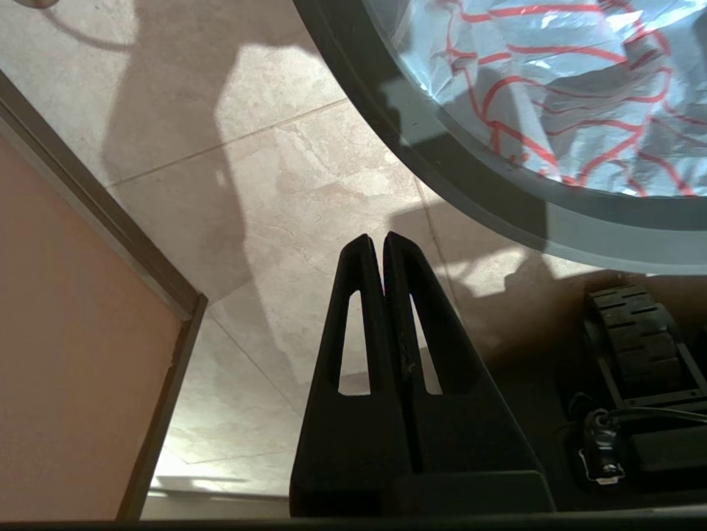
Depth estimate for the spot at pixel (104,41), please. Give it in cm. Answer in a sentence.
It's 38.4 cm away.
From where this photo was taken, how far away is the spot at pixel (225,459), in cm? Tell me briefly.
Depth: 91.5 cm.
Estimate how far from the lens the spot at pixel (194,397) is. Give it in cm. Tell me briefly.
Maybe 75.7 cm.
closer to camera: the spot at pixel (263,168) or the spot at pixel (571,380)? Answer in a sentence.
That's the spot at pixel (263,168).
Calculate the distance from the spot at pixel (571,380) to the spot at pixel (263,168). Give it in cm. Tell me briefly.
Around 40.8 cm.
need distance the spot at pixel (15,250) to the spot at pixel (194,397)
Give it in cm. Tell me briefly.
~44.1 cm
